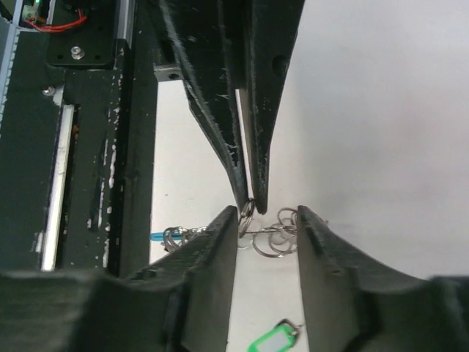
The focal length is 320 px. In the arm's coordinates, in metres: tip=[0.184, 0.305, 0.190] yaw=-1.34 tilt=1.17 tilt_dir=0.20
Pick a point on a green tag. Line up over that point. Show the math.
Green tag: at (277, 335)
Going straight down, the gripper lands at: (254, 242)
Error right in the image ~ 0.022 m
Error up in the image ~ -0.088 m
Image right, in the arm's axes = (cos(yaw), sin(yaw)) = (cos(-1.34), sin(-1.34)) = (0.229, -0.973)
Image up, in the arm's axes = (-sin(yaw), cos(yaw)) = (0.973, 0.229)
Move = error right * image right + error up * image up = 0.022 * (0.229, -0.973) + (-0.088) * (0.973, 0.229) = (-0.081, -0.042) m
Goal = tip + move = (0.184, 0.305) + (-0.081, -0.042) = (0.103, 0.263) m
Length of the move = sqrt((-0.081)**2 + (-0.042)**2) = 0.091 m
Lined up before the move (within 0.02 m)? 0.091 >= 0.02, so no
